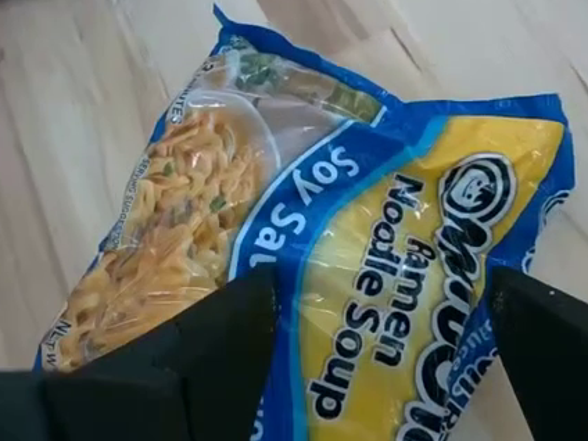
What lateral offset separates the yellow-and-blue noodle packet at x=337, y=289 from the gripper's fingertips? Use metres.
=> About 0.012 metres to the left.
